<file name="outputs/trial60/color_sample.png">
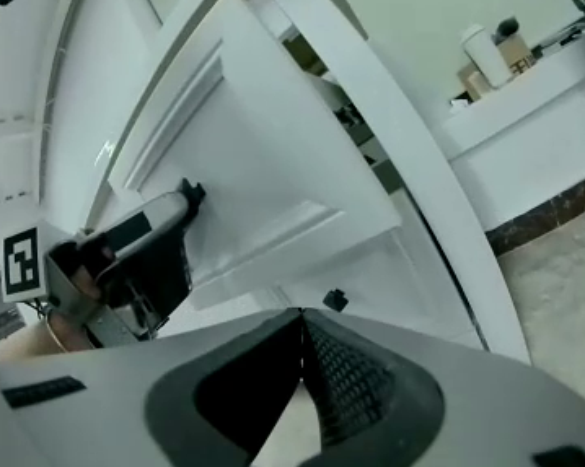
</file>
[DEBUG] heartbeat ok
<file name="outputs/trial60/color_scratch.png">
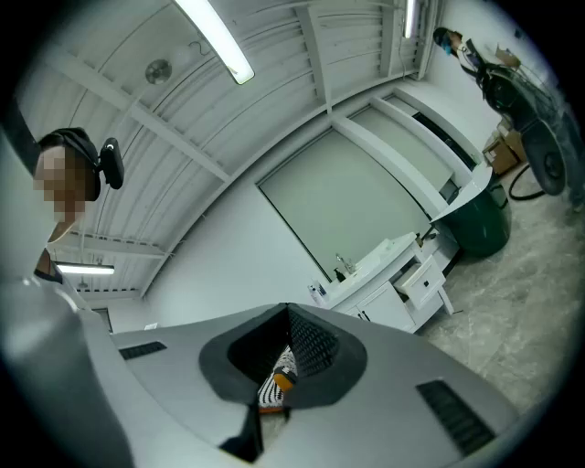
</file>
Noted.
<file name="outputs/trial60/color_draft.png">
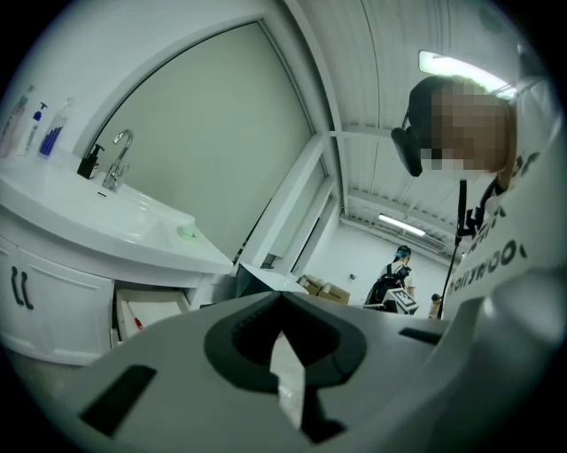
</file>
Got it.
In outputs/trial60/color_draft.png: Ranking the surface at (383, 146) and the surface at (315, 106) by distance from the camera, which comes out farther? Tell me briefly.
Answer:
The surface at (383, 146), by depth.
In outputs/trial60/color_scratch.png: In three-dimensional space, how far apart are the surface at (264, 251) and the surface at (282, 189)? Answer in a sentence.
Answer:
I'd say 92.0 centimetres.
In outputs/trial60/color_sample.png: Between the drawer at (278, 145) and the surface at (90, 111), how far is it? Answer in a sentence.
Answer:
I'd say 211.3 centimetres.
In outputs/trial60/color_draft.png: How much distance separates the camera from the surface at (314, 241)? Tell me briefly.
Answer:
Roughly 297.7 centimetres.
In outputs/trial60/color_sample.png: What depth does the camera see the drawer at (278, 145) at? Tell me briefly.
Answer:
Maybe 16.7 centimetres.
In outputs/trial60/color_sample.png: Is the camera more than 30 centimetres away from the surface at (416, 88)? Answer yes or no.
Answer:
yes
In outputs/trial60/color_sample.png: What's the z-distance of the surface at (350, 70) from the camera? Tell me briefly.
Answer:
21.6 centimetres or so.
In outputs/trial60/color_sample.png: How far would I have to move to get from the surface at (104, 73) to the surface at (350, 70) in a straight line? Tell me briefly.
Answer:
approx 179.9 centimetres
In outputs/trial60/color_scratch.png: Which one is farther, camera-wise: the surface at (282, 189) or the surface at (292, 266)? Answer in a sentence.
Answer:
The surface at (282, 189) lies farther out.
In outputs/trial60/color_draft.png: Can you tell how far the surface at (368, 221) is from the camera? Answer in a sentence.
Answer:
It's roughly 363.4 centimetres from the lens.
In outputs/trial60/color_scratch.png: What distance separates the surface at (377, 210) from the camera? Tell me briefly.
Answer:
About 154.7 centimetres.
